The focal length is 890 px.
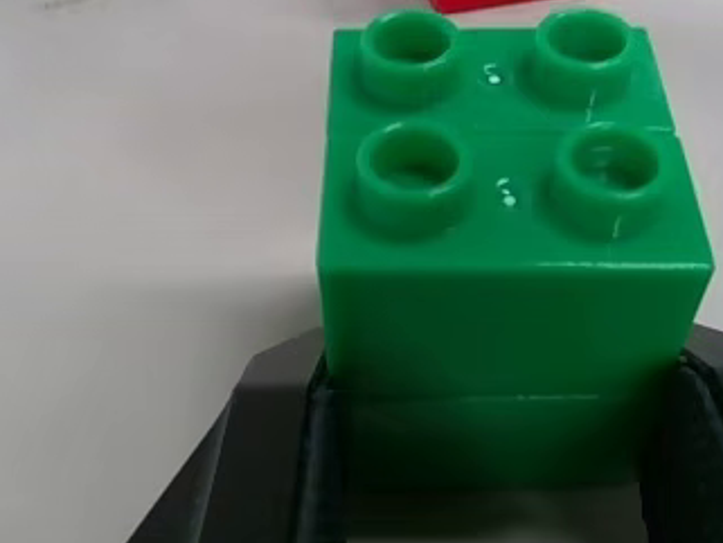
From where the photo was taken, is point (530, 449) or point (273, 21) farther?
point (273, 21)

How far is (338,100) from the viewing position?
9.0 centimetres

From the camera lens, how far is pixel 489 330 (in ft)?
0.256

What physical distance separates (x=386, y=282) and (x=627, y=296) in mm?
20

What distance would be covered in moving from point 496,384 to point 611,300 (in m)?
0.015

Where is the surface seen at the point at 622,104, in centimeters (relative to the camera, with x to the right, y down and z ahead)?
(2.6, -1.6, 8.7)

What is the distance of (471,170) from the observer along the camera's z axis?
0.076 meters

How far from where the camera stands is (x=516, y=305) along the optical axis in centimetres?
7.6

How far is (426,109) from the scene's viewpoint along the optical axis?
8.8 centimetres

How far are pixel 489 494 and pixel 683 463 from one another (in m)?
0.022

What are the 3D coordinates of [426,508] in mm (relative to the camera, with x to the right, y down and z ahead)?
(7, 25, 92)

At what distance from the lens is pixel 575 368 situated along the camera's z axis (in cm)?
8.1

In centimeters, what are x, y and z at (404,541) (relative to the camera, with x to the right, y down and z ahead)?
(0.4, 2.7, 8.9)

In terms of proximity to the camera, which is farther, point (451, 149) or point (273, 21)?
point (273, 21)

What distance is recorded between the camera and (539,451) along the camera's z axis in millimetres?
92

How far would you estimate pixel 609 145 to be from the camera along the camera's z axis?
0.262 feet

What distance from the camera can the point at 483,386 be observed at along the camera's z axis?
8.4 cm

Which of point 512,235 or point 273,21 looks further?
point 273,21

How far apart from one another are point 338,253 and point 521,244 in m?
0.015
